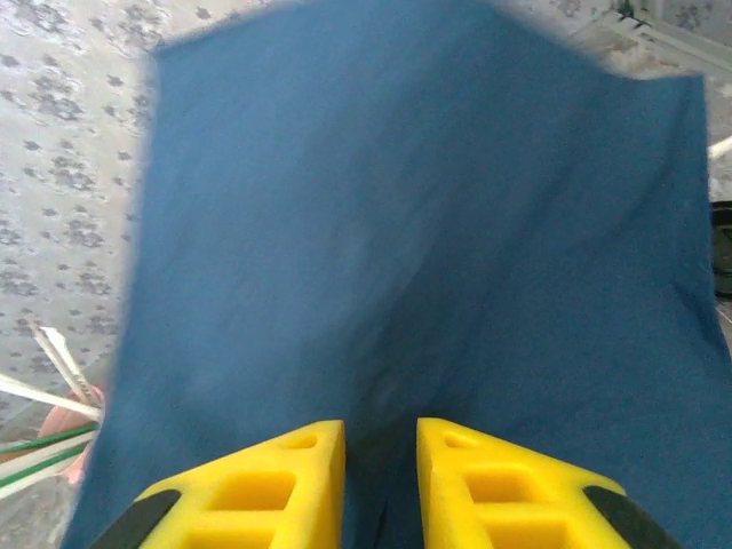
Q: Estimate the distance that separates point (571, 294) and point (25, 520). Measure in cm.
A: Estimated: 76.3 centimetres.
Q: point (332, 24) or point (25, 520) nearer to camera
A: Point (332, 24) is closer to the camera.
Q: Report the point-to-point distance between point (663, 418) and point (623, 245). Measure in cm.
A: roughly 4.9 centimetres
Q: Camera distance of point (488, 148) in cm?
A: The depth is 12.7 centimetres.
Q: In this image, is point (663, 418) over 17 centimetres away from the camera? Return a boolean.
A: False
